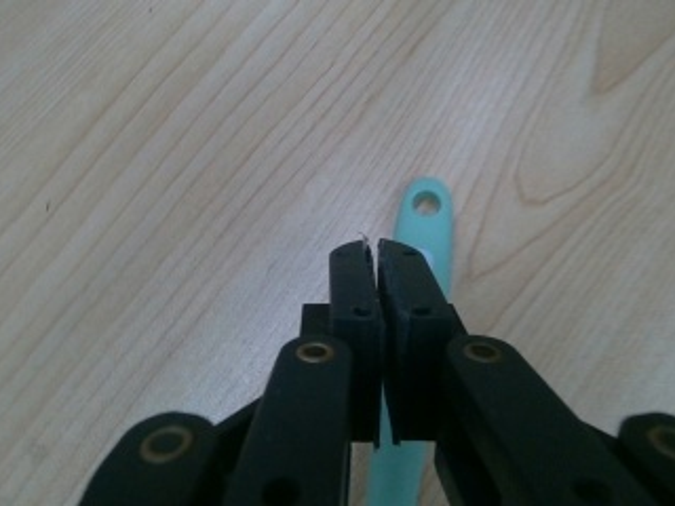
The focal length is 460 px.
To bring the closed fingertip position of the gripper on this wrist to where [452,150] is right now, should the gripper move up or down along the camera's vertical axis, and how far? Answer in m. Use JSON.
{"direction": "up", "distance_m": 0.039}

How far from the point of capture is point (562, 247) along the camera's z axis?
131mm

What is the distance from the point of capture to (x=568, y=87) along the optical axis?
14.3cm

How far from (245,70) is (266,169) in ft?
0.12

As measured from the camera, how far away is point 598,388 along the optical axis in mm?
121

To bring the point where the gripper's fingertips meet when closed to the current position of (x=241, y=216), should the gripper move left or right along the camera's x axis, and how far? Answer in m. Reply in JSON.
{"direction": "left", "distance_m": 0.036}

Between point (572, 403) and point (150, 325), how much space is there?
0.393 feet

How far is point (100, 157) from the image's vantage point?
0.498ft

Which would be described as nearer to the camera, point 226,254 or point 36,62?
point 226,254

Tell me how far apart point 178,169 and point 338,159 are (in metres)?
0.05

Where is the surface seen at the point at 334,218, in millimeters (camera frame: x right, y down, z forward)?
(-1, -11, 139)

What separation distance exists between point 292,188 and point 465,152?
54 millimetres

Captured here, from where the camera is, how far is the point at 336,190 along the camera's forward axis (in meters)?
0.14

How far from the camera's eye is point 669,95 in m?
0.14

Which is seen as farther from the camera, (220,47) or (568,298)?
(220,47)

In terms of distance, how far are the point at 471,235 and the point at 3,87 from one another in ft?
0.57

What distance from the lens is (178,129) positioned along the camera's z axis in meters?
0.15

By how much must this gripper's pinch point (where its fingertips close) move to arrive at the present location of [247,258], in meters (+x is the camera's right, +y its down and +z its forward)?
(-0.034, -0.006, 0.024)

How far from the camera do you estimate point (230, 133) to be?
149mm

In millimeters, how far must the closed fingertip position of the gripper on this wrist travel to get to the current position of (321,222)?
32

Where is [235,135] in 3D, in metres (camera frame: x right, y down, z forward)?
(-0.034, -0.038, 0.149)

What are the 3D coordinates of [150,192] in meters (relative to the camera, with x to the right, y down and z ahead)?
(-0.061, -0.020, 0.147)

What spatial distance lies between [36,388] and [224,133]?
0.320 ft

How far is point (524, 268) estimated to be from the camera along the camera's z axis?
0.13 m

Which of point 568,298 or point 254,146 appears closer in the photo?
point 568,298
